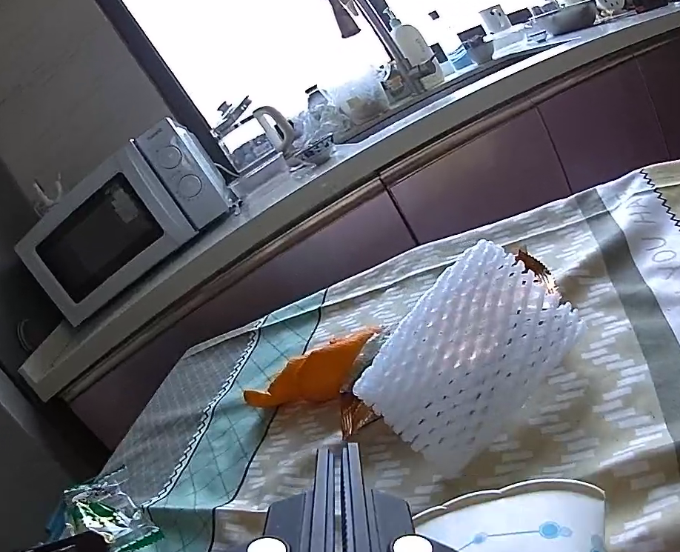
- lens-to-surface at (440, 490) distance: 21 centimeters
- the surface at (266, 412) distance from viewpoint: 37 centimeters
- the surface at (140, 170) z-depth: 86 centimeters
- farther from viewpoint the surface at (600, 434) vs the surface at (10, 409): The surface at (10, 409)
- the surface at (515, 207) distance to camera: 84 centimeters
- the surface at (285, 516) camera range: 9 centimeters
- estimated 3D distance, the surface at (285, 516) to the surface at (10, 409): 87 centimeters
